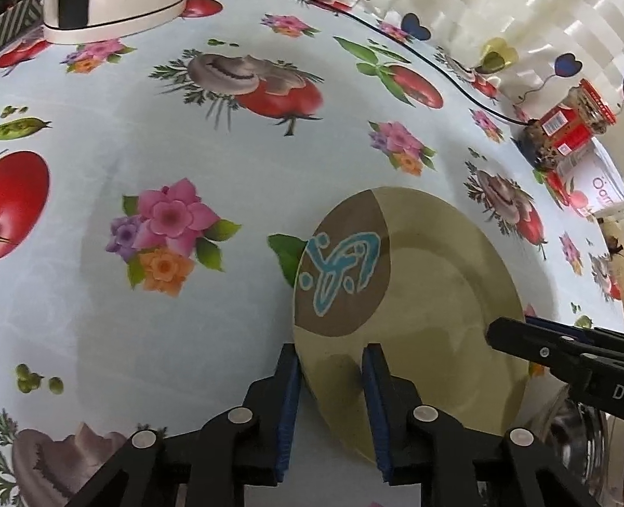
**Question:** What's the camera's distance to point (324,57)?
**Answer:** Roughly 24 centimeters.

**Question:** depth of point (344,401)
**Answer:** 11 centimeters, roughly.

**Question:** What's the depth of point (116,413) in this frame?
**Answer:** The camera is 9 centimeters from point (116,413).

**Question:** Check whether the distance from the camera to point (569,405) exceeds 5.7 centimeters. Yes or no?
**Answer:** Yes.

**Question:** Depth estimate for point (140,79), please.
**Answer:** I'd say 16 centimeters.

